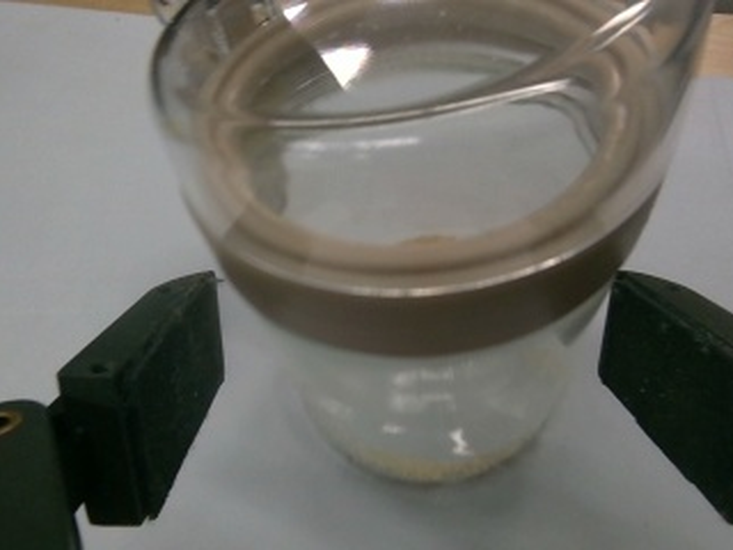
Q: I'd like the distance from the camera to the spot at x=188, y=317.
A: approximately 8.2 cm
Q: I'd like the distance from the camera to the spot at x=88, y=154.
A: approximately 24.4 cm
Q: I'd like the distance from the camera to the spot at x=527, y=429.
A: approximately 14.0 cm
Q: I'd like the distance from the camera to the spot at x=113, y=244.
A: approximately 20.5 cm
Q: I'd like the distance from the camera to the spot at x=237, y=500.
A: approximately 14.0 cm
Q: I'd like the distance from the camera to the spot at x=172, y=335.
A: approximately 7.7 cm
